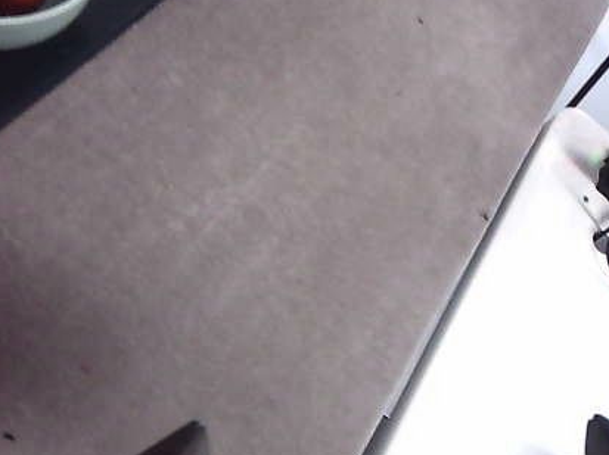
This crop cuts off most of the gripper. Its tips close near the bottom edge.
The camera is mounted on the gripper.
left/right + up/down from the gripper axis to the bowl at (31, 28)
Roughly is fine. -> 0.18 meters left / 0.07 meters up
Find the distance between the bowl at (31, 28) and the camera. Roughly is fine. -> 0.33 meters
